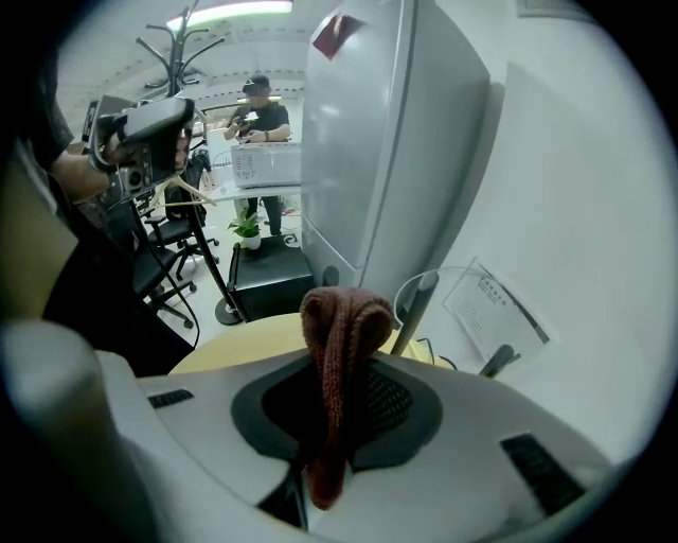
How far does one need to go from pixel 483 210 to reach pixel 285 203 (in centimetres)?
282.0

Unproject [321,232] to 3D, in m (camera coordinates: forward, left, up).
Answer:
(0.625, 0.074, 0.142)

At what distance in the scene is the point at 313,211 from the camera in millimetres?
657

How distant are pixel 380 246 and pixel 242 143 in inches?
47.48

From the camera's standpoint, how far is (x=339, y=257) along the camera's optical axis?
1.784 ft

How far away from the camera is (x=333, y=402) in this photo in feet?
0.242

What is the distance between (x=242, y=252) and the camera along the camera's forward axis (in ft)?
2.649

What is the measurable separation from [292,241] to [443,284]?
0.812 m

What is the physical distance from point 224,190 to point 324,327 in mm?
1086

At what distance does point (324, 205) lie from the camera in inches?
21.53

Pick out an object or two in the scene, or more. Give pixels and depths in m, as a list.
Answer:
- round table [238, 339]: 0.248 m
- folded reddish-brown cloth [338, 362]: 0.078 m

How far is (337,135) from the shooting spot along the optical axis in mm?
369

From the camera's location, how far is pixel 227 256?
1528 mm

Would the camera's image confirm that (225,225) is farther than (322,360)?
Yes

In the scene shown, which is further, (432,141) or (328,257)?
(328,257)

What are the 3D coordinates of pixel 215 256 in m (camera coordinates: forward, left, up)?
(1.502, 1.378, 0.135)

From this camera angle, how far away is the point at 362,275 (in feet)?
1.779

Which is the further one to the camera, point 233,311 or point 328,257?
point 233,311
